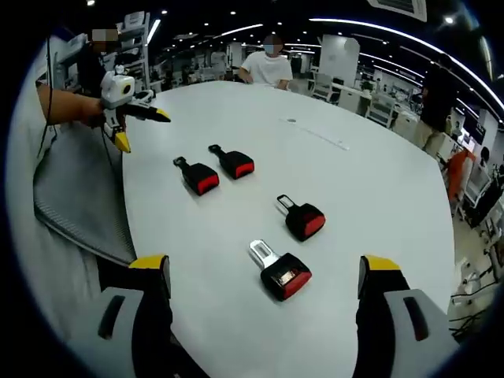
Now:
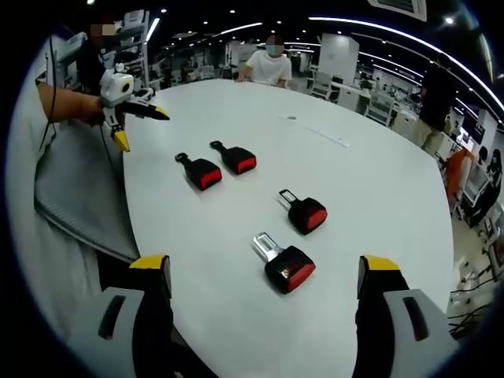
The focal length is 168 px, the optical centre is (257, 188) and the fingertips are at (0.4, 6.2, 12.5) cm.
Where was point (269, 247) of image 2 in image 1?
[266, 254]
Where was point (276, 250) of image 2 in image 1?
[272, 256]
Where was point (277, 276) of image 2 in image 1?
[273, 284]
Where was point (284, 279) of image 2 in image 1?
[279, 286]
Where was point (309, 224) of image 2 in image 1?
[307, 231]
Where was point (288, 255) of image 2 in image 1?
[284, 262]
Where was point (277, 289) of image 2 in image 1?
[273, 296]
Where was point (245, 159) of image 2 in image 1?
[243, 163]
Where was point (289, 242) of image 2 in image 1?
[286, 249]
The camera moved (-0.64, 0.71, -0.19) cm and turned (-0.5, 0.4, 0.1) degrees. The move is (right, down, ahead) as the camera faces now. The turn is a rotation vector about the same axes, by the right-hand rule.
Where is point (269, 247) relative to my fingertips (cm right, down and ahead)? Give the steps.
Match in image 1: (266, 254)
Lens distortion: small
With the camera's turn undone = (266, 254) rotated by (0.5, -0.4, -0.1) degrees = (265, 252)
Disparity in y = 252 - 247 = 5 px, too small to triangulate
Depth ~ 23.9 cm
Right of the camera ~ 1.8 cm
Down from the camera ~ 8.9 cm
Offset = (right, down, depth) - fingertips = (1.8, 8.9, 23.9) - (0.4, 6.2, 12.5) = (1.4, 2.7, 11.4) cm
Is that point where the fingertips would close? no
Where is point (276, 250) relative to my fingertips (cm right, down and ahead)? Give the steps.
Match in image 1: (272, 256)
Lens distortion: small
With the camera's turn undone = (272, 256) rotated by (0.5, -0.4, -0.1) degrees = (271, 254)
Disparity in x = 271 - 276 = -5 px, too small to triangulate
Depth ~ 23.5 cm
Right of the camera ~ 2.7 cm
Down from the camera ~ 9.1 cm
Offset = (right, down, depth) - fingertips = (2.7, 9.1, 23.5) - (0.4, 6.2, 12.5) = (2.3, 2.9, 11.0) cm
Is that point where the fingertips would close? no
